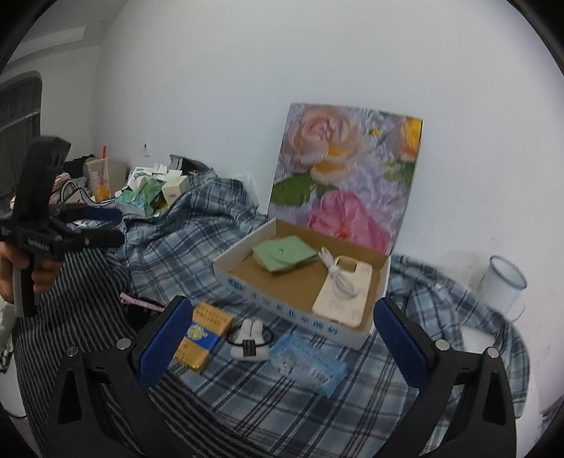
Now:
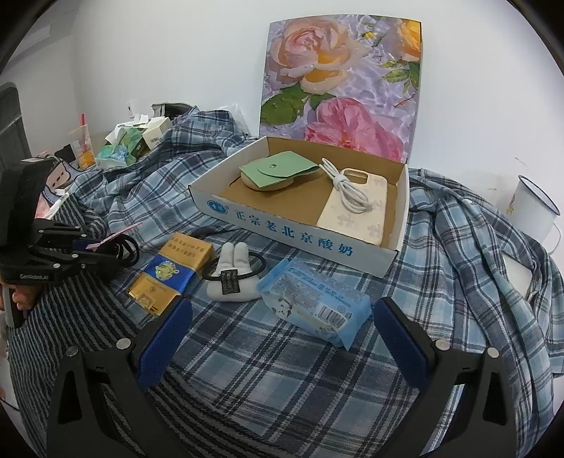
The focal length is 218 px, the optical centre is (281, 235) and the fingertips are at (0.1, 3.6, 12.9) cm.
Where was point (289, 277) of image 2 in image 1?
[292, 348]
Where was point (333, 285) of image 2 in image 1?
[322, 355]
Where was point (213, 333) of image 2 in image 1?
[233, 381]
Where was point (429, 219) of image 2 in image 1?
[402, 302]
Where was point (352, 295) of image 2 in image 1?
[334, 362]
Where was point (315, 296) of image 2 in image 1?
[309, 362]
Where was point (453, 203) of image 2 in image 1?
[423, 291]
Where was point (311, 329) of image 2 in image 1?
[304, 383]
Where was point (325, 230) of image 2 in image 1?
[319, 316]
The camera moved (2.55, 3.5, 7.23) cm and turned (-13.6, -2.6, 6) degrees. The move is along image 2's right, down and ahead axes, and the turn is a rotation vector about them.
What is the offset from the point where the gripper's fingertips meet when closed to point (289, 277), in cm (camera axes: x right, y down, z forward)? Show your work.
Same point in image 1: (292, 348)
Lens distortion: too large to triangulate
Depth ≈ 16.0 cm
Right of the camera = (x - centre x) × depth / focal length = (289 - 281) × 16.0 / 218 = 0.6 cm
Down from the camera = (y - centre y) × depth / focal length = (277 - 235) × 16.0 / 218 = 3.1 cm
From the fingertips = (right, down, depth) - fingertips = (0.6, 3.1, 16.0) - (0.1, 3.6, 12.9) = (0.5, -0.5, 3.1) cm
Between the fingers? no
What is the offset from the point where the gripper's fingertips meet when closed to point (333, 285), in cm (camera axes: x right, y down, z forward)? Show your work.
Same point in image 1: (322, 355)
Lens distortion: too large to triangulate
Depth ≈ 15.3 cm
Right of the camera ≈ 3.8 cm
Down from the camera ≈ 3.6 cm
From the fingertips = (right, down, depth) - fingertips = (3.8, 3.6, 15.3) - (0.1, 3.6, 12.9) = (3.7, 0.0, 2.4) cm
Between the fingers? no
